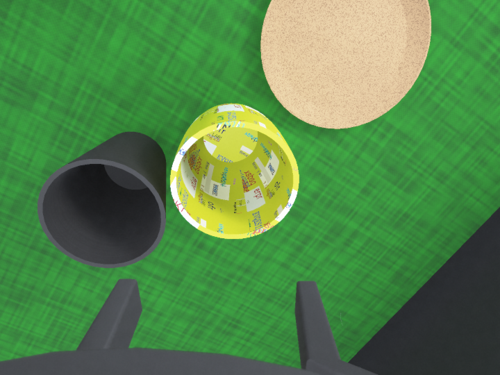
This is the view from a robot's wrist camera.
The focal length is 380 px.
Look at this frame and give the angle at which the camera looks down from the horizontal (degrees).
65°.
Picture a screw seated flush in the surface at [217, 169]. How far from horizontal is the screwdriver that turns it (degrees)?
17°.
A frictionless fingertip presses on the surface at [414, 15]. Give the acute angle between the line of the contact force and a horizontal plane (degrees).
65°.
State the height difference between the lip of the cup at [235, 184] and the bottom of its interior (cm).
9.7 cm.
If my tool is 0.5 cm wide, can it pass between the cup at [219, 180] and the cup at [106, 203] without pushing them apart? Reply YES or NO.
YES.
